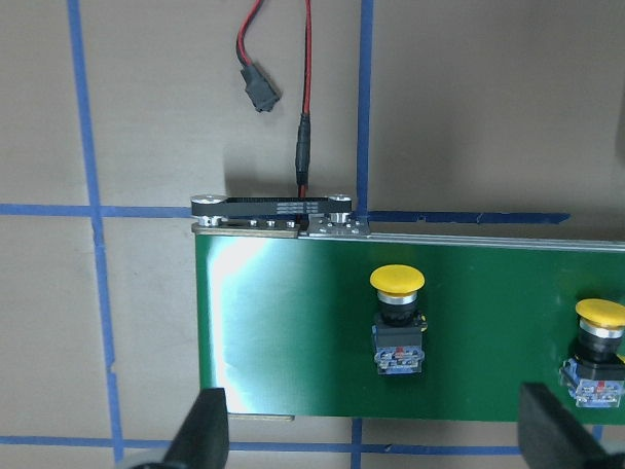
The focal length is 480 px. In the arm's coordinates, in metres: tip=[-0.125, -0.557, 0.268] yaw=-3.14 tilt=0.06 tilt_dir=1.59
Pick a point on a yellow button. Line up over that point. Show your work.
Yellow button: pixel (603, 314)
Spot straight below the gripper: (349, 254)
Offset right in the picture ≈ 0.185 m
Offset up in the picture ≈ -0.044 m
Picture right, in the arm's axes = (cos(yaw), sin(yaw)) = (cos(-3.14), sin(-3.14)) = (-1.000, -0.002)
Picture up, in the arm's axes = (-sin(yaw), cos(yaw)) = (0.002, -1.000)
Move = offset right · picture right + offset up · picture up = 0.185 · (-1.000, -0.002) + (-0.044) · (0.002, -1.000) = (-0.185, 0.044) m
Target = tip + move = (-0.125, -0.557) + (-0.185, 0.044) = (-0.310, -0.513) m
Length of the move = √((-0.185)² + 0.044²) = 0.190 m
Already lined up (within 0.02 m)? 0.190 ≥ 0.02, so no
